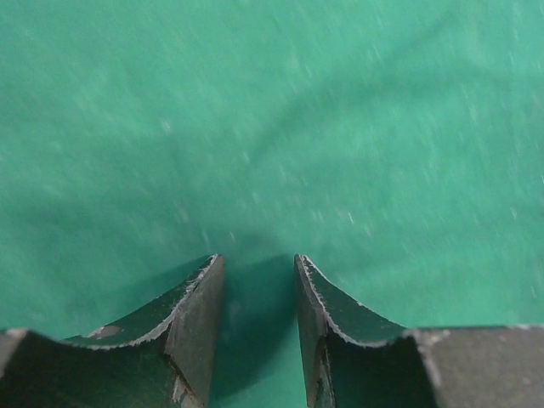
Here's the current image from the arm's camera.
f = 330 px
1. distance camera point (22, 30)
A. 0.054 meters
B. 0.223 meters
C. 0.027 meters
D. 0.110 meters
D
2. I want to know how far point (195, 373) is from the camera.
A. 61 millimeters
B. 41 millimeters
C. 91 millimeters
C
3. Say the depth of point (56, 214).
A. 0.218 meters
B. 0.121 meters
B
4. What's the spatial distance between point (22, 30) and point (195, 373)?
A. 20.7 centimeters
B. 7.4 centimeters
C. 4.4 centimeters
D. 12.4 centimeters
D
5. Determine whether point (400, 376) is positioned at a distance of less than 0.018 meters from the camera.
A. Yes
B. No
B
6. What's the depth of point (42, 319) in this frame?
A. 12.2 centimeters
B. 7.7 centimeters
A
